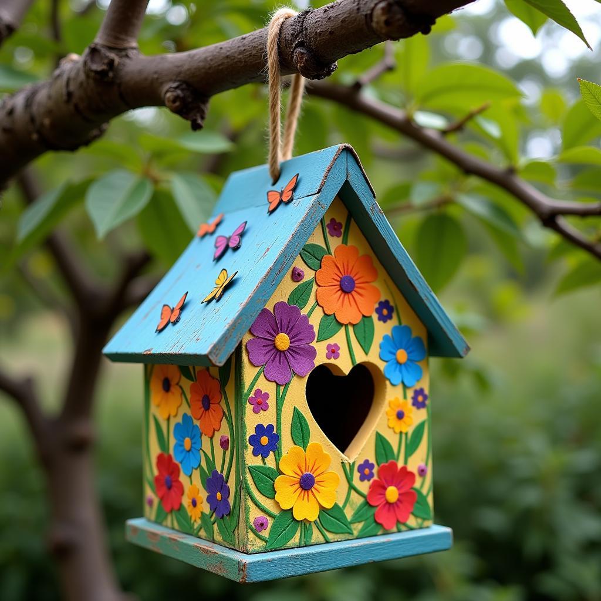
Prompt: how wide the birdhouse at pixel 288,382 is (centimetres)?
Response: 18 cm

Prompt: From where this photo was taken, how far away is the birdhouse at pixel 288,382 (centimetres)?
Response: 57 cm

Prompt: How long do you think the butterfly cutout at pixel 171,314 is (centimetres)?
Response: 3 cm

